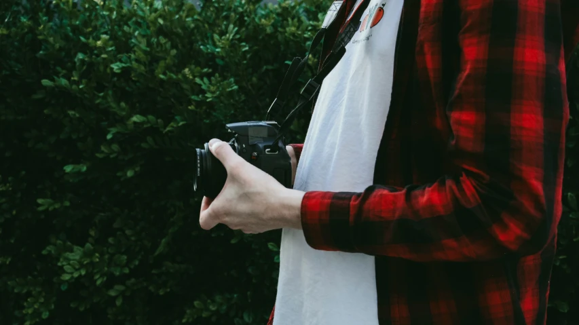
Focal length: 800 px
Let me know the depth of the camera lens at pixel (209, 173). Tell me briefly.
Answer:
The camera lens at pixel (209, 173) is at a depth of 1.098 meters.
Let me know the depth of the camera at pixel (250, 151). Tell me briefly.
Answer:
The camera at pixel (250, 151) is at a depth of 1.109 meters.
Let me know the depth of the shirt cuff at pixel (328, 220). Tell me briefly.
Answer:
The shirt cuff at pixel (328, 220) is at a depth of 0.951 meters.
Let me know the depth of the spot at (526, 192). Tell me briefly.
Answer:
The spot at (526, 192) is at a depth of 0.856 meters.
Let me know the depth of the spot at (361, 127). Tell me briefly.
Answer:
The spot at (361, 127) is at a depth of 1.009 meters.
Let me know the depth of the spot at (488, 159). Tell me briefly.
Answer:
The spot at (488, 159) is at a depth of 0.865 meters.
